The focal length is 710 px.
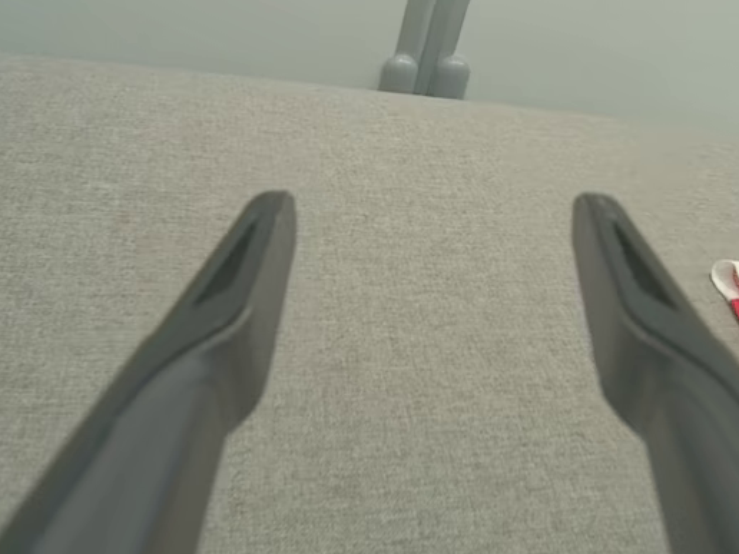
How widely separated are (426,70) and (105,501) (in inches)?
26.77

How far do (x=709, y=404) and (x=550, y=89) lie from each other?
73.4 centimetres

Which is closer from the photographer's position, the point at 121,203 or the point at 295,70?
the point at 121,203

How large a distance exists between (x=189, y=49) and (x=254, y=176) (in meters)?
0.400

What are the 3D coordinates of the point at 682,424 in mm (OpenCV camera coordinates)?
(34, 16, 76)

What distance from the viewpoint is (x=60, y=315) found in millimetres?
227

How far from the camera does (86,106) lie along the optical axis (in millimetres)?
316

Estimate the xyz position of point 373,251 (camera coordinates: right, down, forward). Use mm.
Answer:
(2, -11, 277)

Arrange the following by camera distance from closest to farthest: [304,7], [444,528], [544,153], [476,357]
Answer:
[444,528] < [476,357] < [544,153] < [304,7]

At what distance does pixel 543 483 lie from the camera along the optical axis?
0.218 meters

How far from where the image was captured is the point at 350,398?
0.741ft

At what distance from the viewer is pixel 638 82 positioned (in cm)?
76.9

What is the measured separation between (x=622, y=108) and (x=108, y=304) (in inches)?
27.90

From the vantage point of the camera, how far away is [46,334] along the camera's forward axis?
0.725 ft

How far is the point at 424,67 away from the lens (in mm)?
698

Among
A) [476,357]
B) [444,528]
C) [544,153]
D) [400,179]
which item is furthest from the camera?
[544,153]

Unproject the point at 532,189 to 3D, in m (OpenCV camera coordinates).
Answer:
(0.080, -0.043, 0.333)

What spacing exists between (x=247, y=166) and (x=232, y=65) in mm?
397

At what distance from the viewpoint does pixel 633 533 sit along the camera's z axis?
213mm

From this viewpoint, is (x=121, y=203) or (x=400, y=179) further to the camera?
(x=400, y=179)

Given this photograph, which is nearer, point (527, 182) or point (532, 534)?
point (532, 534)

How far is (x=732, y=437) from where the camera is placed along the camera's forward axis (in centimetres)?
7.2

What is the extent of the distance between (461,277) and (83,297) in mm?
136
